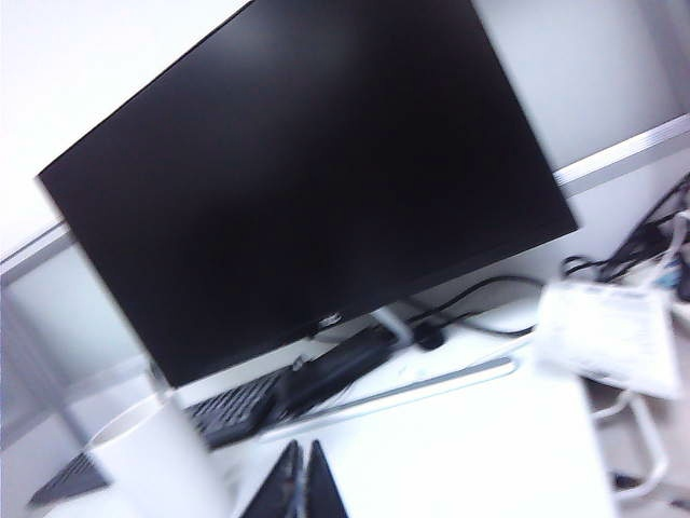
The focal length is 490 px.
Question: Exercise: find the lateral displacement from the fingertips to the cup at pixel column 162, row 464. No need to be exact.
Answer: 0.16 m to the left.

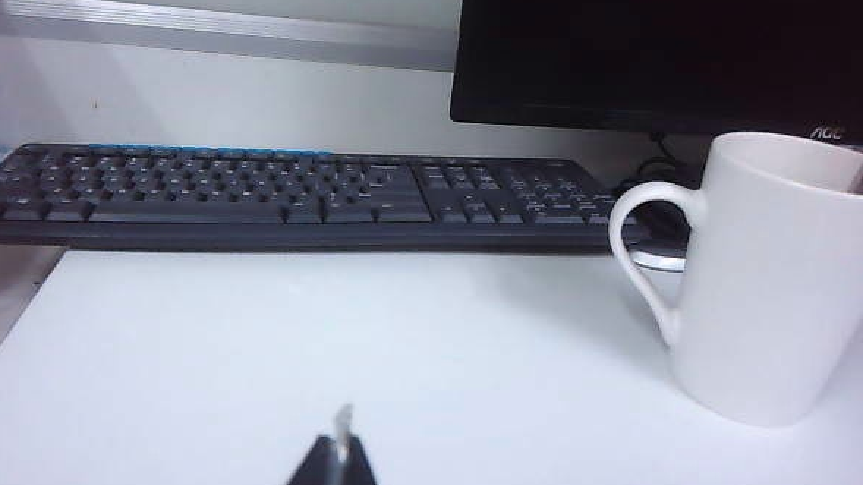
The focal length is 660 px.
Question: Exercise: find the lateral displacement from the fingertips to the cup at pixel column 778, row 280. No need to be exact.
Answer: 0.17 m to the right.

